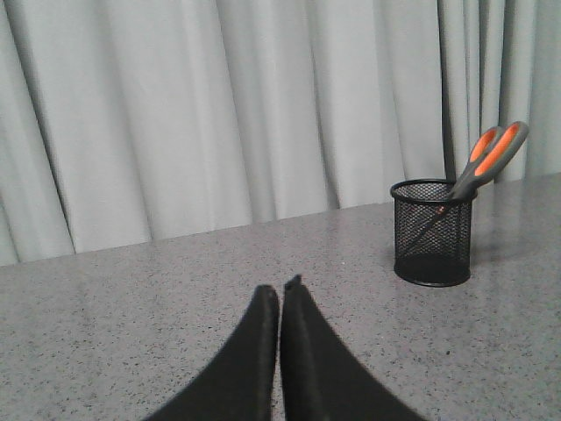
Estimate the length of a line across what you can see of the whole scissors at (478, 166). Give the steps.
Real size ≈ 16.5 cm
Edge pixels: (411, 248), (517, 121)
Size in pixels = √((517 − 411)² + (248 − 121)²) = 165 px
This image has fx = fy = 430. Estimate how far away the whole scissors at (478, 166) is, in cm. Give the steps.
Depth = focal length × real size / size in pixels = 430 × 16.5 / 165 = 43.0 cm
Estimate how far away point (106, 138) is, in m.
0.575
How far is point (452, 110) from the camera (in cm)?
75.3
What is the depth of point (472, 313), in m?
0.409
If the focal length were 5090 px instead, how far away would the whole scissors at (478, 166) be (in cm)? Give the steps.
Depth = focal length × real size / size in pixels = 5090 × 16.5 / 165 = 509.0 cm
